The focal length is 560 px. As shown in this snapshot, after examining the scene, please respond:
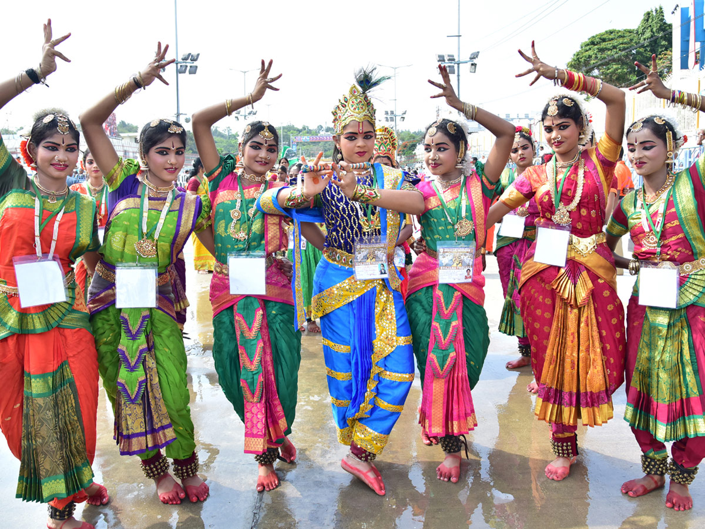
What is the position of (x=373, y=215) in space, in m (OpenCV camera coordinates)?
(0.12, -0.28, 3.14)

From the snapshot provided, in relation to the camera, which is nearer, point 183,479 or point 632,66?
point 183,479

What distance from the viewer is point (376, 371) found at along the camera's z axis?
3115 millimetres

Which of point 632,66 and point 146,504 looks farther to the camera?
point 632,66

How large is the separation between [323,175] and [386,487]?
68.8 inches

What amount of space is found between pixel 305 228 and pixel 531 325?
1465 millimetres

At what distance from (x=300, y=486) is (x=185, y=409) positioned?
0.78m

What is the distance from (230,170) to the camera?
331cm

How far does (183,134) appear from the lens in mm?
3064

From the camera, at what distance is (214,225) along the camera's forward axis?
126 inches

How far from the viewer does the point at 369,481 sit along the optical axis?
120 inches

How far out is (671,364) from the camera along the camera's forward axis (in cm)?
284

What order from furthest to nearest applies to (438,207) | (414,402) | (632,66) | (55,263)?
(632,66) → (414,402) → (438,207) → (55,263)

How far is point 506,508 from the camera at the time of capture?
286 centimetres

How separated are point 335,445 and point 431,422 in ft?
2.59

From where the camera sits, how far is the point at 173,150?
9.84ft

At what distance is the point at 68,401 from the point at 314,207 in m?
1.61

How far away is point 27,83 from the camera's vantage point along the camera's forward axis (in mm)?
2762

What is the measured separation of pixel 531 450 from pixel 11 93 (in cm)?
352

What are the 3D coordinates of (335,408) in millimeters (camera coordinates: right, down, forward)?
(-97, 836, 3240)

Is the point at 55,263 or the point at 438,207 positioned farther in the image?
the point at 438,207

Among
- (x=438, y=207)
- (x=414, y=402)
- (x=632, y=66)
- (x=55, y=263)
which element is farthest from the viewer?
(x=632, y=66)

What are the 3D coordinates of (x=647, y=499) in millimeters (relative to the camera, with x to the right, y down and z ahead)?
(1545, 1231, 2924)
